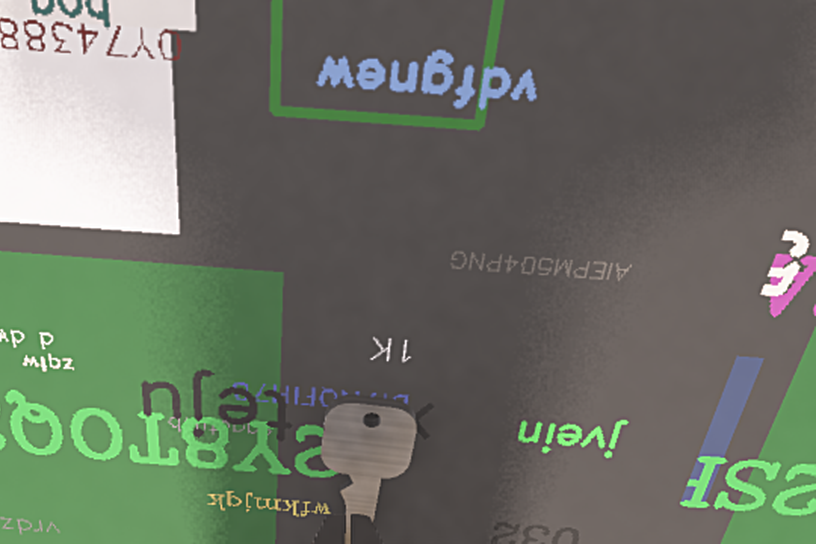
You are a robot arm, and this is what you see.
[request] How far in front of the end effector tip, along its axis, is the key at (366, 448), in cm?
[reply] Around 1.0 cm.
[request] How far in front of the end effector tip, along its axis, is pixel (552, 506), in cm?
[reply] Around 1.2 cm.
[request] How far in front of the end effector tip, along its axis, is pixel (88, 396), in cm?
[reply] Around 1.5 cm.
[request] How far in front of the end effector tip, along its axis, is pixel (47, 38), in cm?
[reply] Around 1.6 cm.
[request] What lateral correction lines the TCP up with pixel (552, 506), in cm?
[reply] Right 4.7 cm.
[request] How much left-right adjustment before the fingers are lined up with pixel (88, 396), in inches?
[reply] Left 2.3 in.
